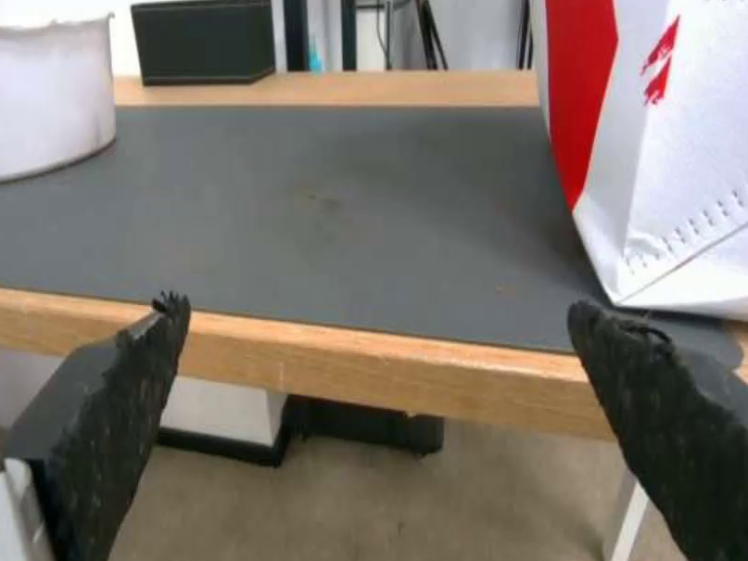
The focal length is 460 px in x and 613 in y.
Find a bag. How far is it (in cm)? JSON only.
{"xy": [661, 70], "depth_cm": 17.9}
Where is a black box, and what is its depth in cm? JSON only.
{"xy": [191, 42], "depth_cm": 73.1}
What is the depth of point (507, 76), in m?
0.715
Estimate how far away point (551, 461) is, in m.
1.188
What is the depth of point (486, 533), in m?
1.044
